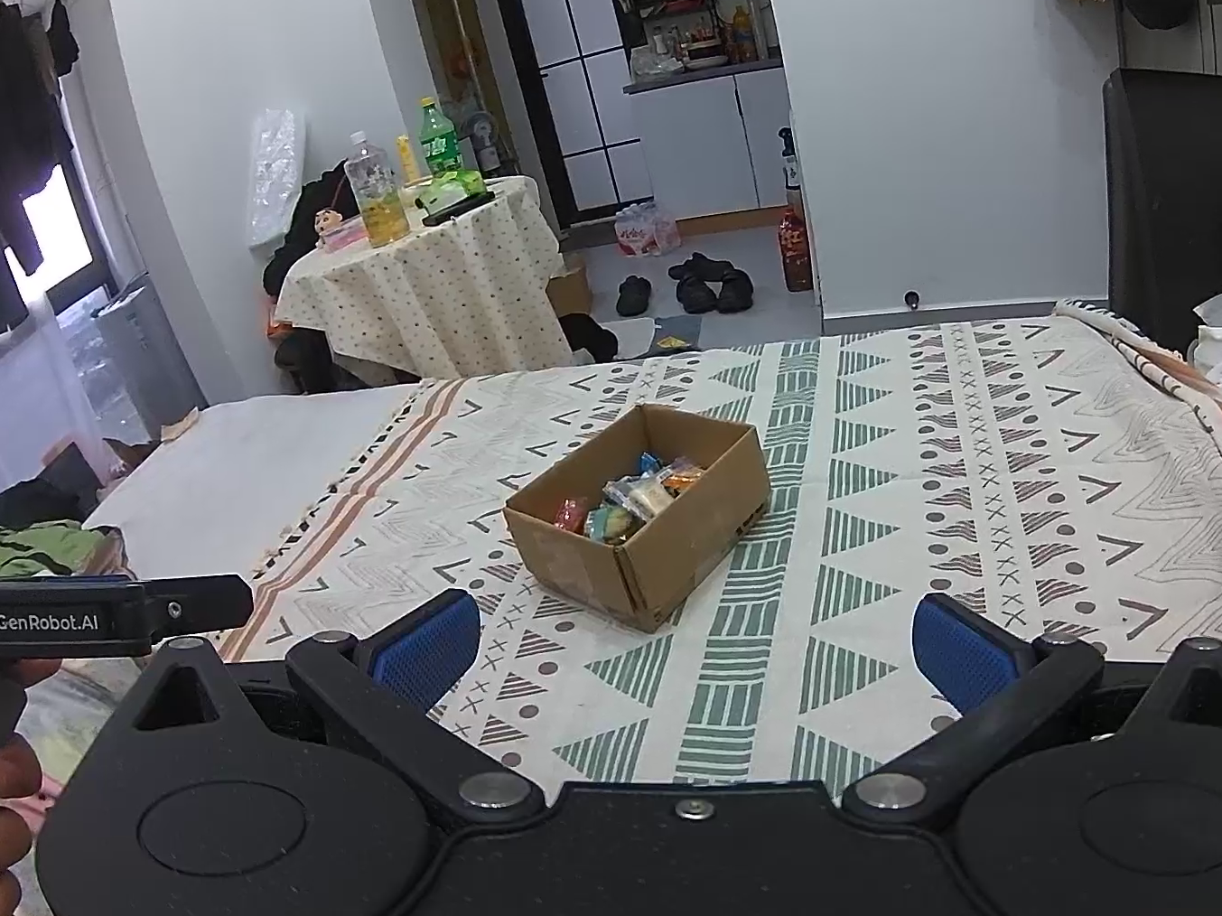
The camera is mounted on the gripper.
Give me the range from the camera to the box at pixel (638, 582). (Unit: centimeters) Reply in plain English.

Looking through the camera, the box at pixel (638, 582) is about 50.9 cm away.

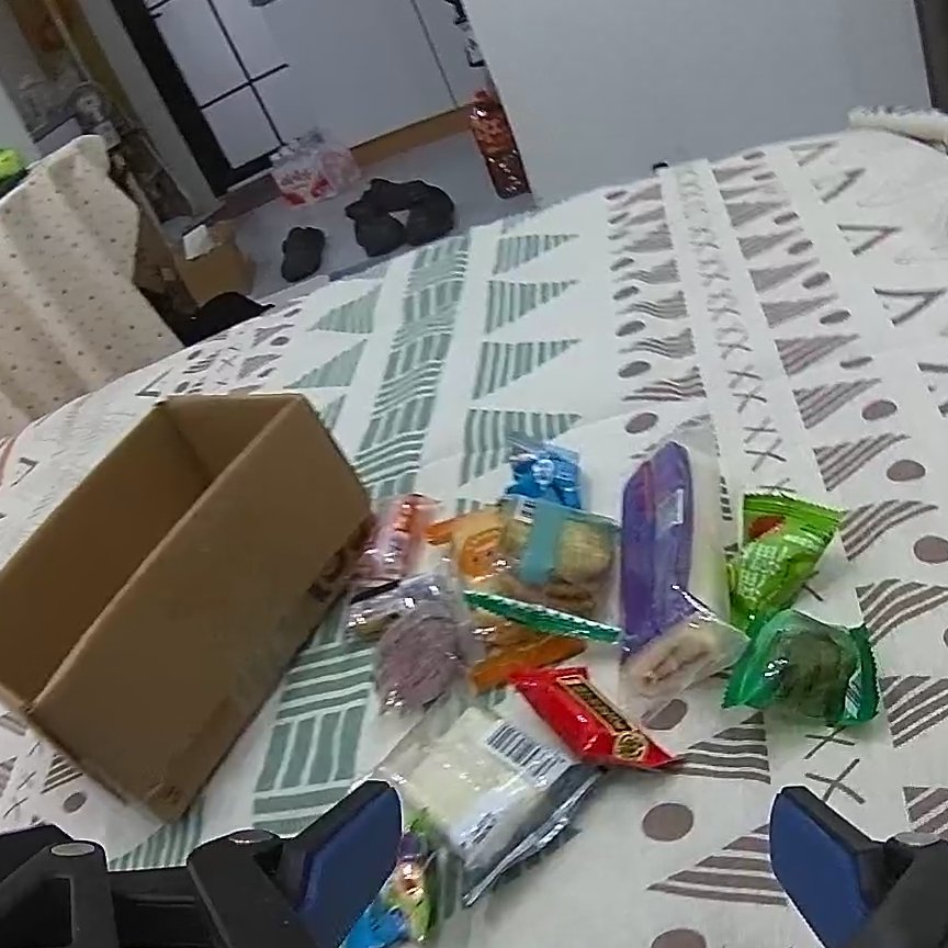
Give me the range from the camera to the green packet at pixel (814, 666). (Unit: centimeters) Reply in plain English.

Looking through the camera, the green packet at pixel (814, 666) is about 26.6 cm away.

